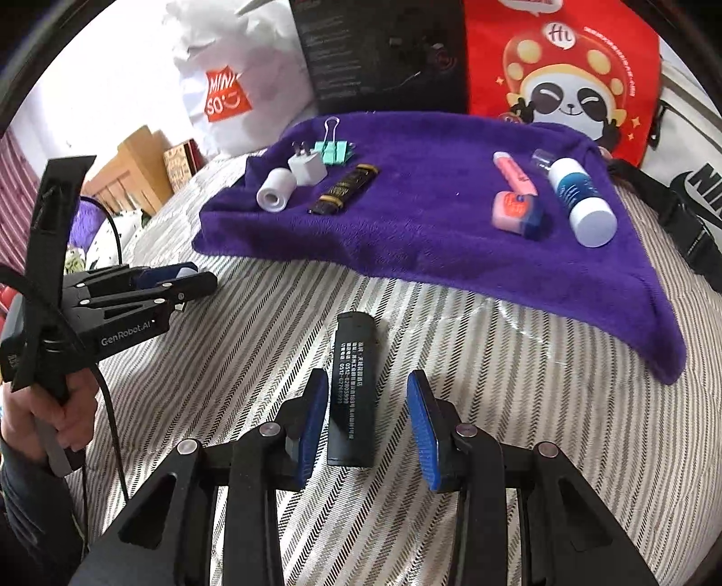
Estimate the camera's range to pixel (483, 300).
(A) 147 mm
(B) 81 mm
(A) 147 mm
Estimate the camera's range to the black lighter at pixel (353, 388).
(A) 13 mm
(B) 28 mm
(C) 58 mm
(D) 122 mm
(D) 122 mm
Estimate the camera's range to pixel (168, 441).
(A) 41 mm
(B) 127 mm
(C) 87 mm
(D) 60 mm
(B) 127 mm
